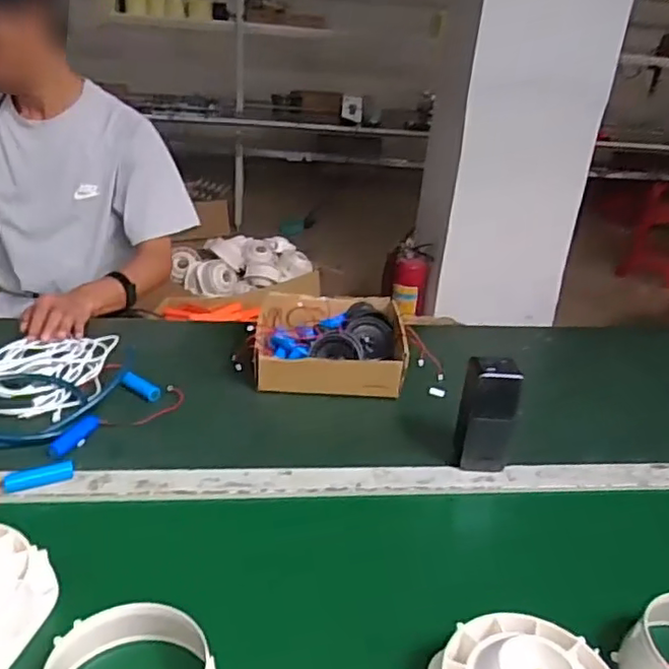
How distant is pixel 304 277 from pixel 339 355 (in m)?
1.52

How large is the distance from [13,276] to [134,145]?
14.56 inches

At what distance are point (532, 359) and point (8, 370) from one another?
1.47 metres

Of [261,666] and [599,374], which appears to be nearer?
[261,666]

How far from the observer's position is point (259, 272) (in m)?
2.22

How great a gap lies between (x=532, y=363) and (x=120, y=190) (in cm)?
129.0

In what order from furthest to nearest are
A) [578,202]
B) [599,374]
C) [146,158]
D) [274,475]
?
[578,202] > [599,374] > [146,158] > [274,475]

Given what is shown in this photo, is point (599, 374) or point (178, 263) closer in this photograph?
point (599, 374)

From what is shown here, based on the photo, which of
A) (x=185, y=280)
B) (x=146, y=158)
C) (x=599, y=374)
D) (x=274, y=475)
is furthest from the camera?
(x=185, y=280)

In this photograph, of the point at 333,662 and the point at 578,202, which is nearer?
the point at 333,662

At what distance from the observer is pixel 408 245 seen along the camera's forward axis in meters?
2.71

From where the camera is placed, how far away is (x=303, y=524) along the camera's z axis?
80.1 centimetres

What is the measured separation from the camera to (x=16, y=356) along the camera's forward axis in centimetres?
87.5

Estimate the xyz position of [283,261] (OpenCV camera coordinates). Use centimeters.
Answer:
(-18.8, -27.0, 234.3)

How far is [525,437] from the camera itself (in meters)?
2.01

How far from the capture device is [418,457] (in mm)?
862

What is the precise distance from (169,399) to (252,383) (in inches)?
4.45

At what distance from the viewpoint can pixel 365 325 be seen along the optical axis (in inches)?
38.17

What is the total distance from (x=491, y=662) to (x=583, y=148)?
217.7cm

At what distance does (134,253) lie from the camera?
3.982 feet

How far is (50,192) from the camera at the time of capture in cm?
118.8

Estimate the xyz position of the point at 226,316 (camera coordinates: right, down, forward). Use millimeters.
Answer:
(-276, -46, 1615)

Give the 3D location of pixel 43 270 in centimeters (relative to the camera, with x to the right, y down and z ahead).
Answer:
(-57.1, -12.5, 123.7)
